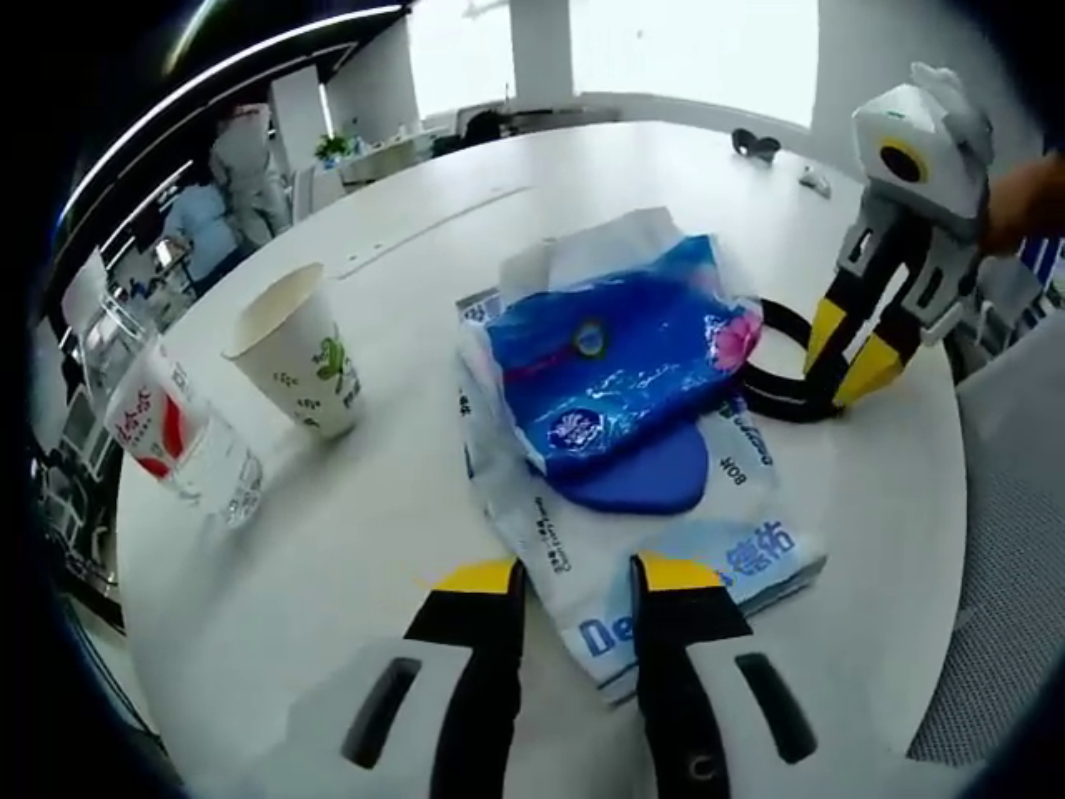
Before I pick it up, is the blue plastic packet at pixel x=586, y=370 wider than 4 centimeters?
Yes
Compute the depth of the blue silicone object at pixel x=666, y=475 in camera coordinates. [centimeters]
~14 centimeters
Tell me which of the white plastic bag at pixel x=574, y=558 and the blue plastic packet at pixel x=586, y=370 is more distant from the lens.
The blue plastic packet
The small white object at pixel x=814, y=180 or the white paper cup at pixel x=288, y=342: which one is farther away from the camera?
The small white object
